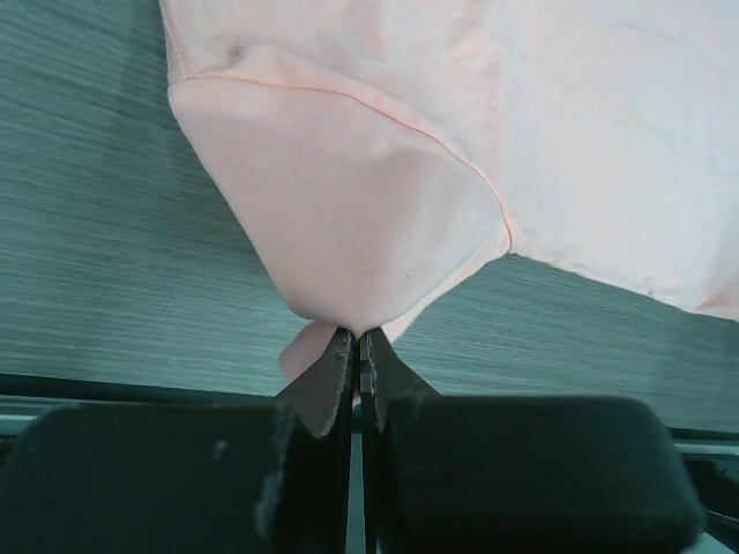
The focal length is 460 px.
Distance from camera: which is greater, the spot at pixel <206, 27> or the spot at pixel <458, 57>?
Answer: spot at pixel <458, 57>
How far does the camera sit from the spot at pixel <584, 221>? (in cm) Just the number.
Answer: 32.9
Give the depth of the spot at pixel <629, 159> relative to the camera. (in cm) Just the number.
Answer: 33.2
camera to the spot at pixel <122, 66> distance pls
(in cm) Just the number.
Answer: 19.7
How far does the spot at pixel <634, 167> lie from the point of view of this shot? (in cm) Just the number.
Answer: 33.6
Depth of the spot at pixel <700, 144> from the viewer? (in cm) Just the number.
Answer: 35.9
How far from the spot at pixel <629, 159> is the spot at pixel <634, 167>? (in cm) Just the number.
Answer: 0.9
